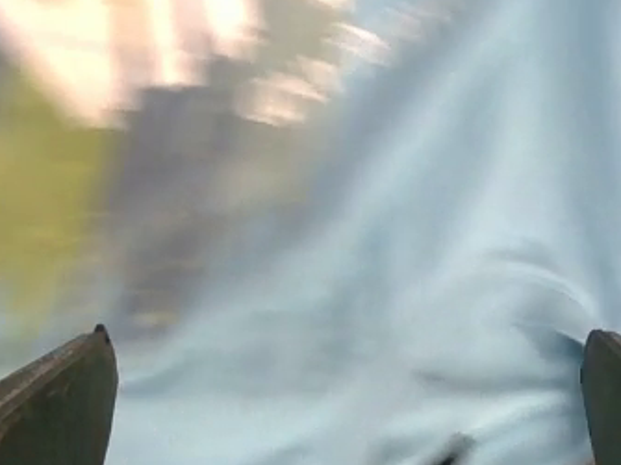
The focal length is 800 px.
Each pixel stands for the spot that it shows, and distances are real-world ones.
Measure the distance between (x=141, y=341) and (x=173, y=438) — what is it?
0.118ft

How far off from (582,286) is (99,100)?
0.225m

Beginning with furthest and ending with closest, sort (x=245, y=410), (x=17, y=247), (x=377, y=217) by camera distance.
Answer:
(x=377, y=217)
(x=245, y=410)
(x=17, y=247)

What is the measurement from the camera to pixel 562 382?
0.351 metres

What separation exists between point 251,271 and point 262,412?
53 mm

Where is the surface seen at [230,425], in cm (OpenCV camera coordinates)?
(-2.9, 7.1, 29.5)

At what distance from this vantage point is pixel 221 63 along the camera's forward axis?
31.1 centimetres

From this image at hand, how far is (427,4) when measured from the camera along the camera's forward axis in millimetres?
352

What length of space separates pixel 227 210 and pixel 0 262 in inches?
3.18

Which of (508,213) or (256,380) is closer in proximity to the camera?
(256,380)

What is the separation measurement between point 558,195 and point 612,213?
31 mm

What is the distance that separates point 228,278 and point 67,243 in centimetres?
5.9

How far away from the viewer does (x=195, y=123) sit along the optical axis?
0.999 feet

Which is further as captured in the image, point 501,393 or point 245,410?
point 501,393

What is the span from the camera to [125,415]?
0.281m

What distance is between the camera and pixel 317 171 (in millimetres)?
322

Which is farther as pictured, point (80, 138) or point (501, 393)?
point (501, 393)

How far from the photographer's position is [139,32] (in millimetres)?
300

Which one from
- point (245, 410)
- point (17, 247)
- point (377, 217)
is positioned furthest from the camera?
point (377, 217)

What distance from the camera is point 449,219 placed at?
342 mm

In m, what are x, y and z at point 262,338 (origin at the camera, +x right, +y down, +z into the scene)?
(-0.018, 0.040, 0.304)

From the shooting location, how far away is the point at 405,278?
33.0cm

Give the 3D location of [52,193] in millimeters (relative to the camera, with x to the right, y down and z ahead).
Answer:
(-88, -13, 282)
